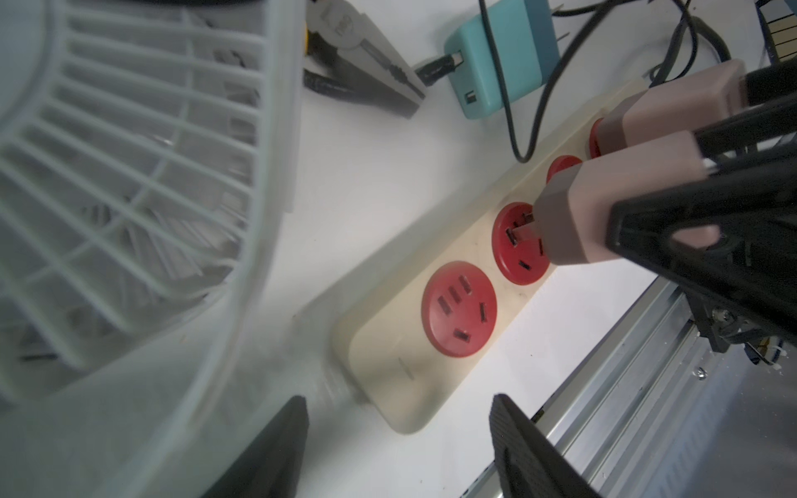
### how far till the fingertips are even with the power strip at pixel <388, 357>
1.4cm from the fingertips.

